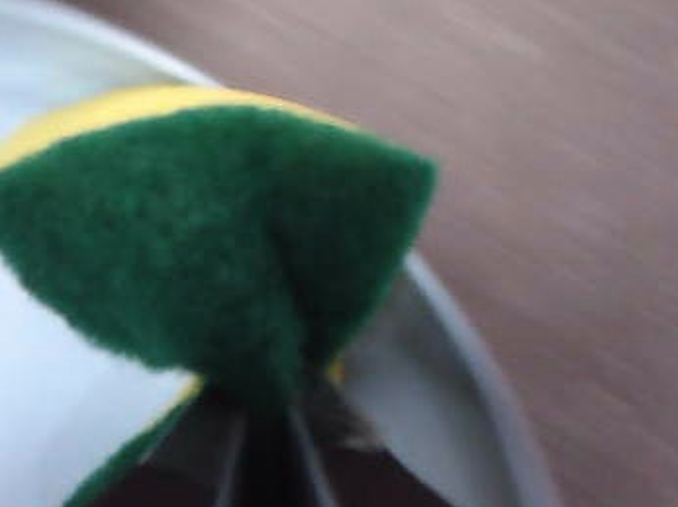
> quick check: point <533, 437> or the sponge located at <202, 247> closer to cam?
the sponge located at <202, 247>
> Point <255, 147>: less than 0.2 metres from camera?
yes
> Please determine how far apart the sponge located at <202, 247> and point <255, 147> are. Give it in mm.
16 millimetres
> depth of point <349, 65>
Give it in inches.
12.8 inches
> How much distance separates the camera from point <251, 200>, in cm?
11.7 centimetres
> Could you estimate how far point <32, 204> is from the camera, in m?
0.114 metres
